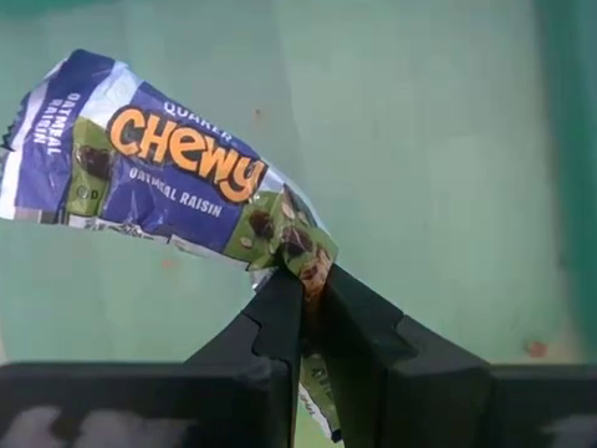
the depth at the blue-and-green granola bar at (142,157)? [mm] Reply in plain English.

It's about 88 mm away.

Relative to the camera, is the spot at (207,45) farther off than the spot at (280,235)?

yep

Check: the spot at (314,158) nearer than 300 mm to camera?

yep

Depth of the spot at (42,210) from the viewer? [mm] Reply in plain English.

Roughly 95 mm from the viewpoint.

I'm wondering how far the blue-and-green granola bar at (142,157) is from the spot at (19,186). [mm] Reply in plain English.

Around 36 mm, point to point.

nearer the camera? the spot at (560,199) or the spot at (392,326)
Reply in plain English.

Closer: the spot at (392,326)

